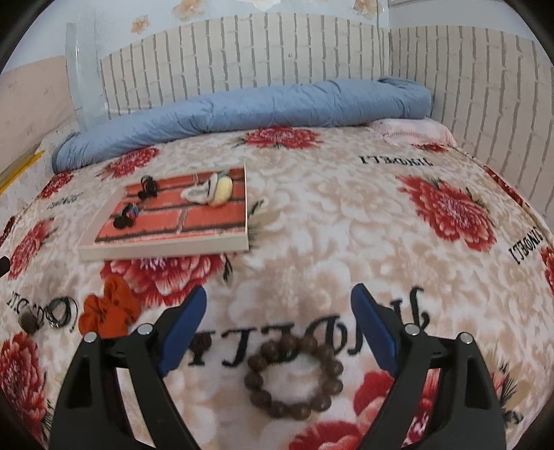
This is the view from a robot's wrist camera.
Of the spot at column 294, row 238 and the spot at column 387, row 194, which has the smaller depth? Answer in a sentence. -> The spot at column 294, row 238 is closer to the camera.
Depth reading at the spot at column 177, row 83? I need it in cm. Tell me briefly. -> Close to 92.8 centimeters.
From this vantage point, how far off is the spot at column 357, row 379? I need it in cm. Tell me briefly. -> Around 15.8 centimeters.
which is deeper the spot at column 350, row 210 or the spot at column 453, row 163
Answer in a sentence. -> The farther one is the spot at column 453, row 163.
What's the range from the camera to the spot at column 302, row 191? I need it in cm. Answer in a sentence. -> I'd estimate 41.1 centimeters.
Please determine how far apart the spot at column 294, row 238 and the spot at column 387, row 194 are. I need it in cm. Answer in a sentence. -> The distance is about 24.1 centimeters.
